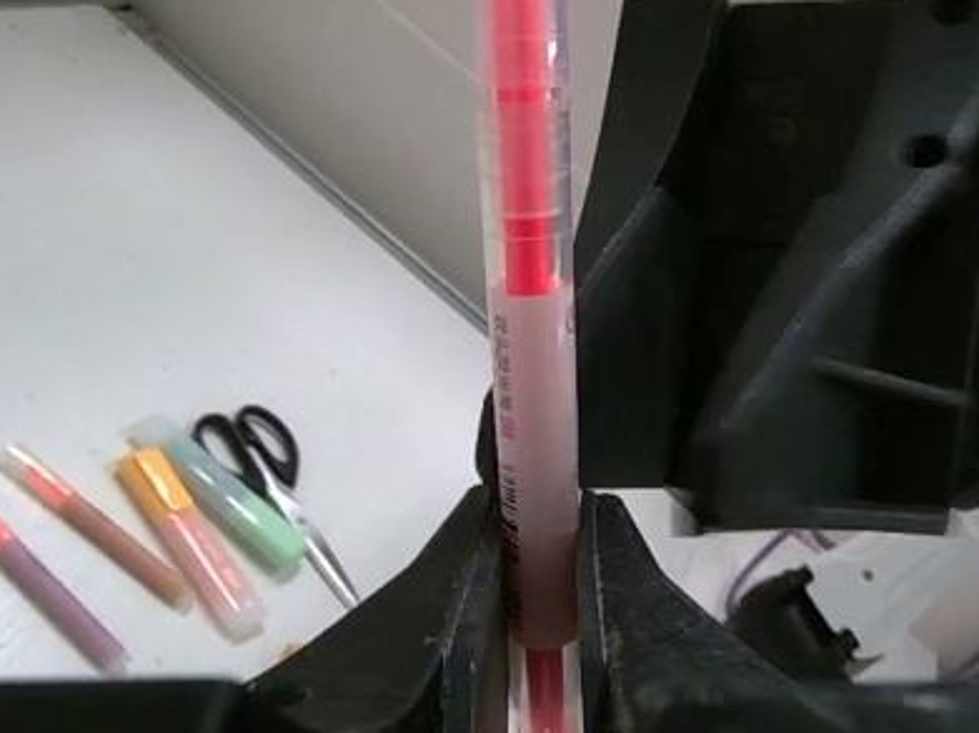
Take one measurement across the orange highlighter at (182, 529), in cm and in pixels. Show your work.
Actual span ≈ 11.9 cm
Endpoints: (131, 454), (254, 634)
Span in pixels = √((254 - 131)² + (634 - 454)²) = 218 px
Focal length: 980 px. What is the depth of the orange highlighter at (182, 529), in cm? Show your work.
Distance = focal length · actual span / span in pixels = 980 · 11.9 / 218 = 53.5 cm
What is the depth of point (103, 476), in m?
0.52
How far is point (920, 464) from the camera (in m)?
0.18
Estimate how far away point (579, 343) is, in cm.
15.2
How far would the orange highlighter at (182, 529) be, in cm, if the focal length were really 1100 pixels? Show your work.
Distance = focal length · actual span / span in pixels = 1100 · 11.9 / 218 = 60.0 cm
